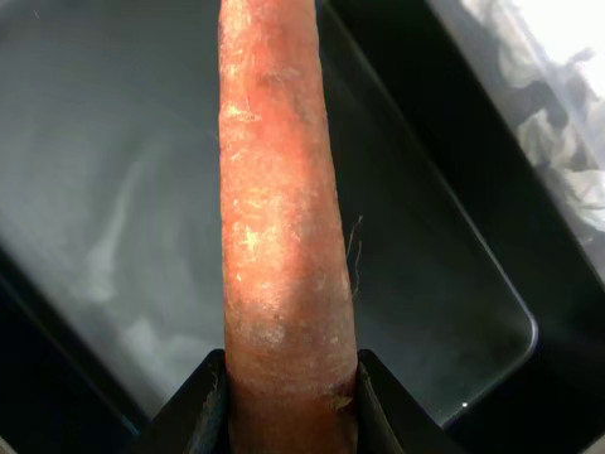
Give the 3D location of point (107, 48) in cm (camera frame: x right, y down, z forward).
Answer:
(-7.4, -6.8, 15.1)

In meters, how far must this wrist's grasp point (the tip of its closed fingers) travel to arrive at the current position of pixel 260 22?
0.082

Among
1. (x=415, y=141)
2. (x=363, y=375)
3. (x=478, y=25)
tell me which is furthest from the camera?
(x=415, y=141)

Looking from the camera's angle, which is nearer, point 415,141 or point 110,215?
point 110,215

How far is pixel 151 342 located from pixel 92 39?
0.119 meters

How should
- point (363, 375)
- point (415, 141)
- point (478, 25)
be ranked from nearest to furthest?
point (363, 375)
point (478, 25)
point (415, 141)

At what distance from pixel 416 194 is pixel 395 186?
10 millimetres

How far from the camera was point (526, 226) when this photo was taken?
16.1 centimetres

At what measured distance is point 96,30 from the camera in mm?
150

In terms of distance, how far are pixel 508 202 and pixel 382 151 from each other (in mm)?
52

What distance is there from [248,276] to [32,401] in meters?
0.105

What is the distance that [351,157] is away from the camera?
0.561 ft

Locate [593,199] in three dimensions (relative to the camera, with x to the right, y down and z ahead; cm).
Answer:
(10.3, -1.0, 14.9)

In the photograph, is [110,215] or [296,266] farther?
[110,215]

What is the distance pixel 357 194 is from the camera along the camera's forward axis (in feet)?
0.565

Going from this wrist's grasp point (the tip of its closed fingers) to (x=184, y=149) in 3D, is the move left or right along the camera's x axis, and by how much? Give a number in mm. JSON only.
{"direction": "left", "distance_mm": 41}

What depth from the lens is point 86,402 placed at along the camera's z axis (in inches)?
5.95

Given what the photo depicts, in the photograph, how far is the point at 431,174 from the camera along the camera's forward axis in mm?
178

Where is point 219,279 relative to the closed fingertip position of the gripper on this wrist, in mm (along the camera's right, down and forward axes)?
(-28, -13, 69)

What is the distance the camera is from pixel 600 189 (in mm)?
144

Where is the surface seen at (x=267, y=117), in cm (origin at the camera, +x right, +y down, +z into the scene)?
(-0.8, -2.4, 9.1)

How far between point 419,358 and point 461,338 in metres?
0.022

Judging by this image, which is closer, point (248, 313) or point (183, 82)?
point (248, 313)

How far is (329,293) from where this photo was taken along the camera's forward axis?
0.085 meters

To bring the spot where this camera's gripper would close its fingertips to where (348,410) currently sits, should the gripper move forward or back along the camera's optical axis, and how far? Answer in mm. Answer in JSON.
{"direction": "back", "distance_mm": 17}

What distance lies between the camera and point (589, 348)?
167mm

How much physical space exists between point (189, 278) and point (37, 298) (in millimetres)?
58
